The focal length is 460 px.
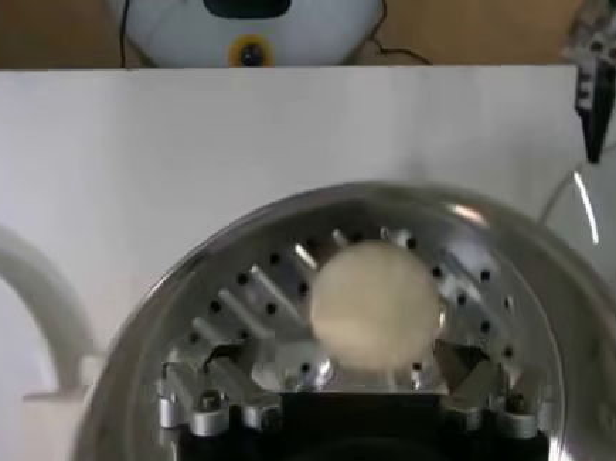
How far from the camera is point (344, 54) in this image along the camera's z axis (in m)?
0.968

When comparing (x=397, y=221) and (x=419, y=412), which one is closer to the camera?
(x=419, y=412)

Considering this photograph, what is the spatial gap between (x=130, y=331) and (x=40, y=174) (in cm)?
24.1

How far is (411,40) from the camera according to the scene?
1166mm

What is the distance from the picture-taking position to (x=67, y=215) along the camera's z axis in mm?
406

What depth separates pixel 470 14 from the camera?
117.7 centimetres

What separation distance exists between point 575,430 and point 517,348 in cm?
6.4

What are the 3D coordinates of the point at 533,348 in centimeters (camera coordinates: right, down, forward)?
(14.9, 7.8, 29.7)

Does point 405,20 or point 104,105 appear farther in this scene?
point 405,20

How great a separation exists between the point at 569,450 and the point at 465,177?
9.78 inches

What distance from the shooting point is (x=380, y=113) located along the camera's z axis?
1.421ft

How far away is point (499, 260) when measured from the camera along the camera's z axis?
288mm

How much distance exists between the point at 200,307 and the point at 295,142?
0.200 m

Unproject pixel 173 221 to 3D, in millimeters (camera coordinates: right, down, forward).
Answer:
(-119, -8, 415)

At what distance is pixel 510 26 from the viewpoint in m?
1.186

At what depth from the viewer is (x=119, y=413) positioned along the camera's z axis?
24.1 centimetres

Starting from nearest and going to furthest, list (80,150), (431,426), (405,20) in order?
1. (431,426)
2. (80,150)
3. (405,20)
